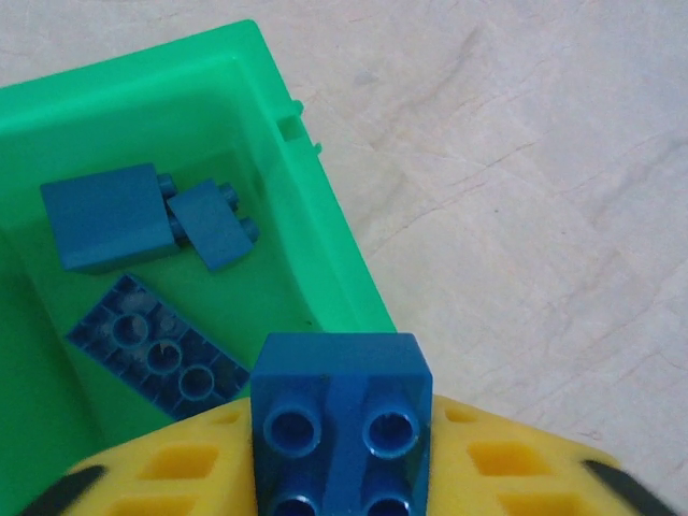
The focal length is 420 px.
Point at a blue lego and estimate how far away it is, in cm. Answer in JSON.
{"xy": [342, 388], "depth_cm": 7.2}
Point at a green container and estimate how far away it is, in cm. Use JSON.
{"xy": [323, 248], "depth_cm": 12.4}
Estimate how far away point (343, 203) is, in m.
0.21
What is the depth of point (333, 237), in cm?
12.4
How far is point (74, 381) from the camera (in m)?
0.17
